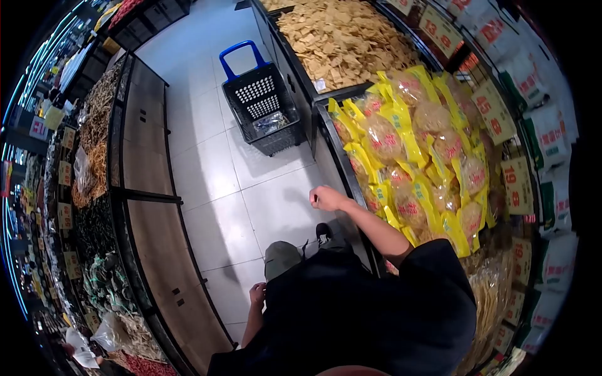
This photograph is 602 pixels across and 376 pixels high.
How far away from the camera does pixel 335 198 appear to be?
0.546 meters

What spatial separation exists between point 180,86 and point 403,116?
8.681 ft

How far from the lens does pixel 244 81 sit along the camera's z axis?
1.147 meters

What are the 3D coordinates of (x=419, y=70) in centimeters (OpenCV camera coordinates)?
(50.4, -46.1, 51.6)

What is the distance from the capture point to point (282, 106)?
4.933 ft

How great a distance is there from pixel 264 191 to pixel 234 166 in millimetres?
359

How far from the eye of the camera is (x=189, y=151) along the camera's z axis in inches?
69.69

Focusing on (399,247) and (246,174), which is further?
(246,174)

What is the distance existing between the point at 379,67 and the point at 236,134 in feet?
4.603

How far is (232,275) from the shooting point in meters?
1.580

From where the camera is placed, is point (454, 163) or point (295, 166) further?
point (295, 166)

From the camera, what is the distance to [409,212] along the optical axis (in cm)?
48.7

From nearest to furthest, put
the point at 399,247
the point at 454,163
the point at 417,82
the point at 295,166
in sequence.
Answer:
1. the point at 399,247
2. the point at 454,163
3. the point at 417,82
4. the point at 295,166

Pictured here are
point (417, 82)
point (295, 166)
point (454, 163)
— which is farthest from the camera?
point (295, 166)

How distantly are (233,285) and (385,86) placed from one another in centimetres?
183.7

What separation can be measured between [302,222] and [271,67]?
1.187 meters

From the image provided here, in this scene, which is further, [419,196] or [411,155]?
[411,155]

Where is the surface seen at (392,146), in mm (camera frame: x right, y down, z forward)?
(324, -134, 537)

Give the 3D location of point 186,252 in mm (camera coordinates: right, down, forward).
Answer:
(-911, 561, 1452)

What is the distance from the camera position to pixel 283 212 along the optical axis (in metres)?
1.557

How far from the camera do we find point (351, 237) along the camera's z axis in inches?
46.15

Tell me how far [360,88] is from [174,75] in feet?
9.150

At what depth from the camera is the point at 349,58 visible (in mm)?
689
